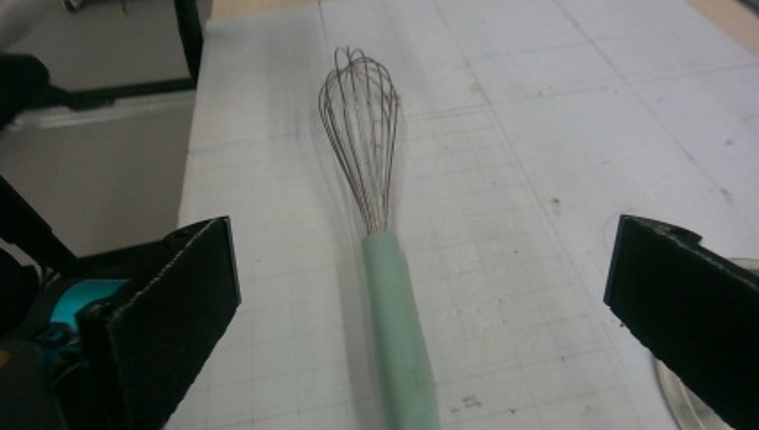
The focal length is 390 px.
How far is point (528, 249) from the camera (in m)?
0.246
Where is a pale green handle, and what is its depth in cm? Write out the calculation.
Pixel: (407, 384)
Edges: (374, 335), (419, 329)
Size in pixels = √((419 − 374)² + (335 − 329)²) = 45 px
True size ≈ 2.3 cm
Depth = focal length × true size ÷ size in pixels = 390 × 2.3 ÷ 45 = 19.9 cm
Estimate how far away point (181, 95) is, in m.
1.310
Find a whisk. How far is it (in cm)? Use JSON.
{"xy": [357, 95], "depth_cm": 33.5}
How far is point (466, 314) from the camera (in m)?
0.224
